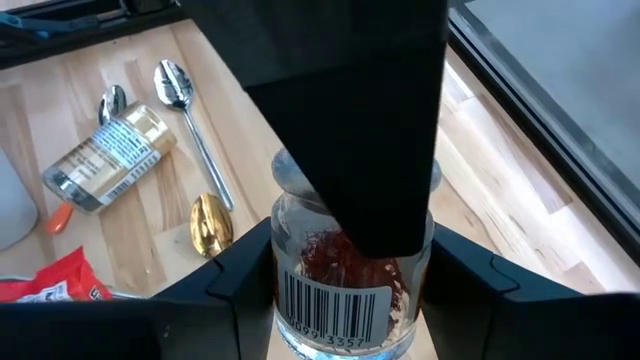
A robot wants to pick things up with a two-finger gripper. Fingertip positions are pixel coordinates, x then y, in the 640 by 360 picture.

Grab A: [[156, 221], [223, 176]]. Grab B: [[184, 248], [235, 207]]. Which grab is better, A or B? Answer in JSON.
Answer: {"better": "B", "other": "misses"}

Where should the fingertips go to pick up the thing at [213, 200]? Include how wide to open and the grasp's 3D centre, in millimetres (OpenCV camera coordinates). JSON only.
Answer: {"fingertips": [[181, 249], [237, 206]], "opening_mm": 67, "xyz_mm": [-108, 49, 326]}

